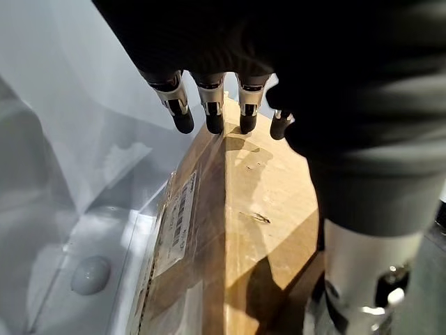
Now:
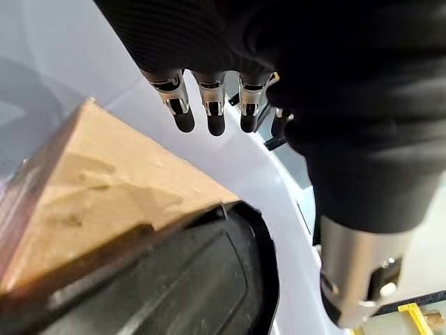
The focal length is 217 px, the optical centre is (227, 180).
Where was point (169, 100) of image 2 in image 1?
on the gripper
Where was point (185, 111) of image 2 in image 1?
on the gripper
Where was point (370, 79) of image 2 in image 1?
on the gripper
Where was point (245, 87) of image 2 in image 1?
on the gripper
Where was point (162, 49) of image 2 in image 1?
on the gripper
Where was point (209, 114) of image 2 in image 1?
on the gripper
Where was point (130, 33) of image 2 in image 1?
on the gripper
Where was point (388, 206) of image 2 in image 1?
on the gripper
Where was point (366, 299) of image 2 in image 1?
on the gripper
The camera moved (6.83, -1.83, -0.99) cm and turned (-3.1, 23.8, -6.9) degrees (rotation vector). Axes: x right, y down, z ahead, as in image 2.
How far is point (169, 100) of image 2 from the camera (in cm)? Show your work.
Same point in image 1: it moves with the camera, so can't triangulate
Depth ≈ 15.1 cm
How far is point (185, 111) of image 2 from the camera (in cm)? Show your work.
Same point in image 1: it moves with the camera, so can't triangulate
Depth ≈ 16.6 cm
